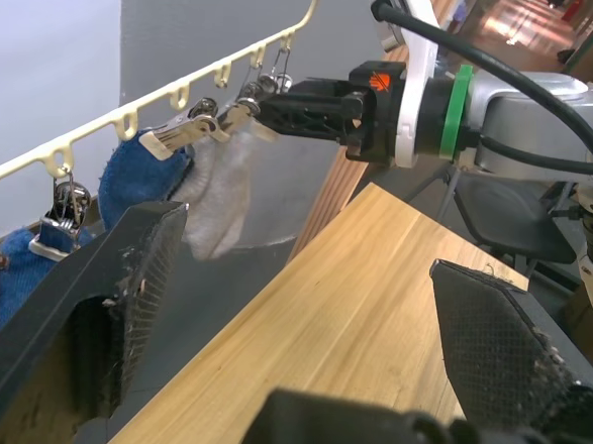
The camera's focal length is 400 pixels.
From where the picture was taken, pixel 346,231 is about 60.0 centimeters away.
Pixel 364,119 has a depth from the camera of 22.0 centimeters.
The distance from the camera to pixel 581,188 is 22.7 centimeters.
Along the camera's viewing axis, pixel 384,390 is 41.1 centimeters out.
